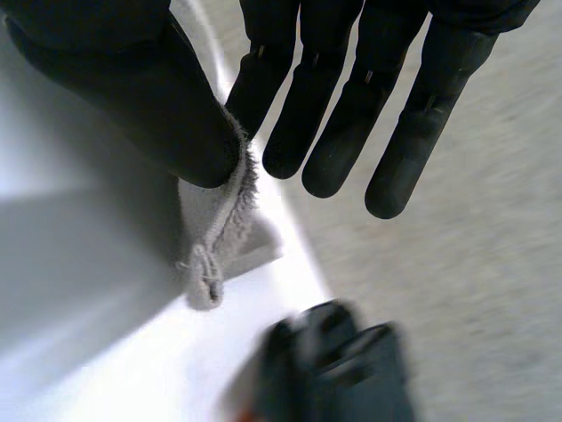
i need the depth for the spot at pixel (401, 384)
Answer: 342 mm
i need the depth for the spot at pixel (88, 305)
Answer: 224 mm
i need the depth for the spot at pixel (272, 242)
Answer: 536 mm
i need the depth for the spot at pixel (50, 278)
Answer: 209 mm
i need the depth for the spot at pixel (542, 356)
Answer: 554 mm
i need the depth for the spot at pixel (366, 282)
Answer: 621 mm
